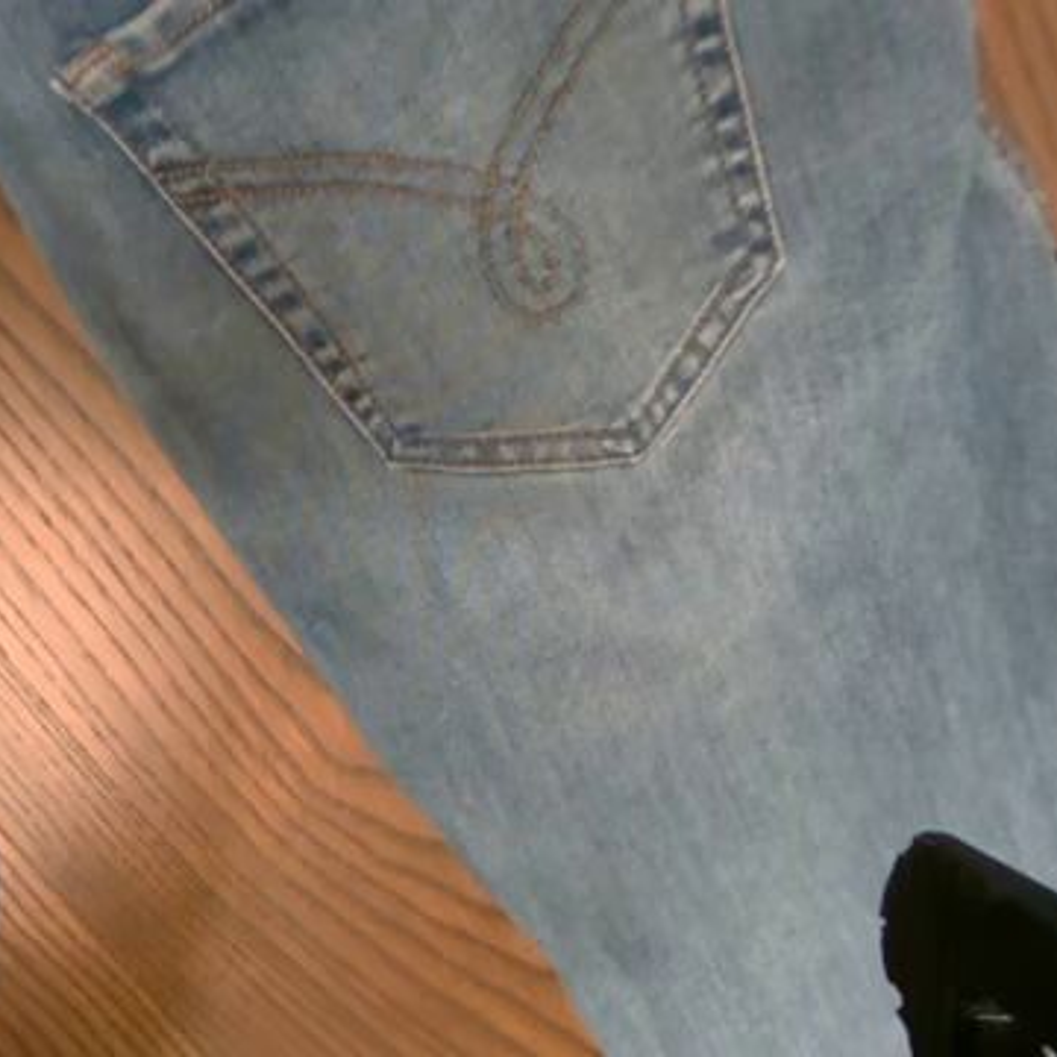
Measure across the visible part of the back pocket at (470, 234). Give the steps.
Real span ≈ 14.6 cm
Edges: (201, 234), (779, 234)
Span in the image = 779 - 201 = 578 px
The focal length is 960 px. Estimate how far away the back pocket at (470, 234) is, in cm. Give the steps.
Distance = focal length × real span / span in the image = 960 × 14.6 / 578 = 24.2 cm
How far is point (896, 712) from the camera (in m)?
0.29
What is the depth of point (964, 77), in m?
0.23
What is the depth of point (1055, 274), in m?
0.25
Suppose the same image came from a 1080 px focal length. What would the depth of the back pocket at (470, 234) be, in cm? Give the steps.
Distance = focal length × real span / span in the image = 1080 × 14.6 / 578 = 27.3 cm
